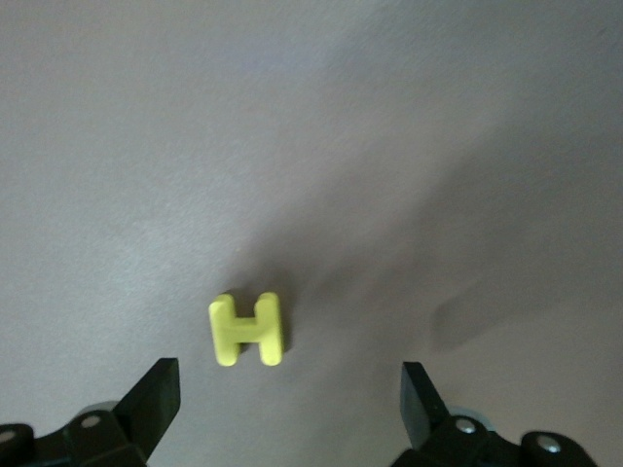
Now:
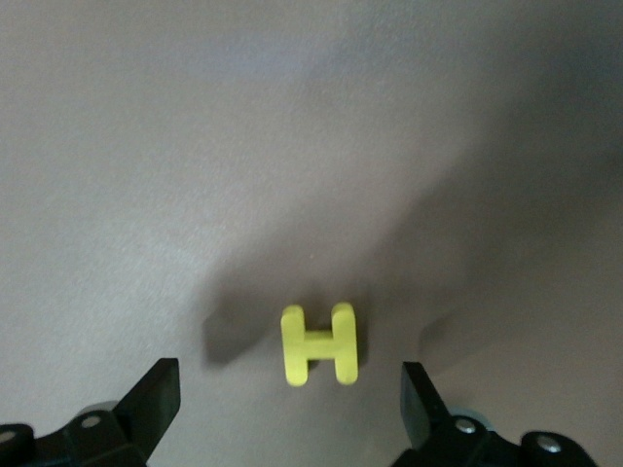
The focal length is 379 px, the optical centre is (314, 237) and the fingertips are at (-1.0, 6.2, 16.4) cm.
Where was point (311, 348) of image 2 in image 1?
[239, 333]
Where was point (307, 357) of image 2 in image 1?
[235, 341]
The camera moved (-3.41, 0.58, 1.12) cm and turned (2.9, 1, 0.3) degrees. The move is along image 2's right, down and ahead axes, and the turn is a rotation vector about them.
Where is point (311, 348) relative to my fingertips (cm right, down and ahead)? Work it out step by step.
Match in image 1: (239, 333)
Lens distortion: small
Corrected for the turn = (239, 333) rotated by (-2.9, -1, -0.3) degrees = (232, 355)
Shift in x = 232 - 311 = -79 px
Pixels from centre = 232 - 314 = -82 px
Depth = (focal length * move right - pixels from centre * move ahead) / shift = (379 * (-3.41) - (-82) * 1.12) / (-79) = (-1292.39 - (-91.84)) / (-79) = -1200.55 / (-79) = 15.2 cm
Right of the camera = (x - centre x) * depth / focal length = (311 - 314) * 15.2 / 379 = -0.1 cm
Down from the camera = (y - centre y) * depth / focal length = (348 - 237) * 15.2 / 379 = 4.5 cm
From the fingertips = (right, down, depth) - fingertips = (-0.1, 4.5, 15.2) - (-1.0, 6.2, 16.4) = (0.9, -1.7, -1.2) cm
Between the fingers? no
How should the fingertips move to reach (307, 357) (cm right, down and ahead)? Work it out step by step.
Match in image 1: (235, 341)
Lens distortion: small
Corrected for the turn = (235, 341) rotated by (-2.9, -1, -0.3) degrees = (227, 363)
Shift in x = 227 - 307 = -80 px
Pixels from centre = 227 - 314 = -87 px
Depth = (focal length * move right - pixels from centre * move ahead) / shift = (379 * (-3.41) - (-87) * 1.12) / (-80) = (-1292.39 - (-97.44)) / (-80) = -1194.95 / (-80) = 14.9 cm
Right of the camera = (x - centre x) * depth / focal length = (307 - 314) * 14.9 / 379 = -0.3 cm
Down from the camera = (y - centre y) * depth / focal length = (357 - 237) * 14.9 / 379 = 4.7 cm
From the fingertips = (right, down, depth) - fingertips = (-0.3, 4.7, 14.9) - (-1.0, 6.2, 16.4) = (0.7, -1.5, -1.5) cm
Between the fingers? maybe
